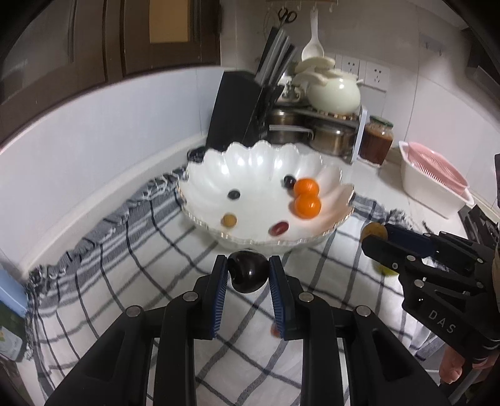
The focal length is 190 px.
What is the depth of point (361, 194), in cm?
38.6
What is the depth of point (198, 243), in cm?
28.6
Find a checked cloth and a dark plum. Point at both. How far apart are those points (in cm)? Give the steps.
Checked cloth: pixel (131, 280), depth ≈ 22.9 cm
Dark plum: pixel (248, 274), depth ≈ 11.2 cm
Offset across the image ≈ 18.1 cm
Depth offset = 22.9 − 11.2 = 11.7 cm
Distance = √(offset across the image² + depth offset²) = √(18.1² + 11.7²) = 21.6 cm
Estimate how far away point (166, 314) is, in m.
0.064
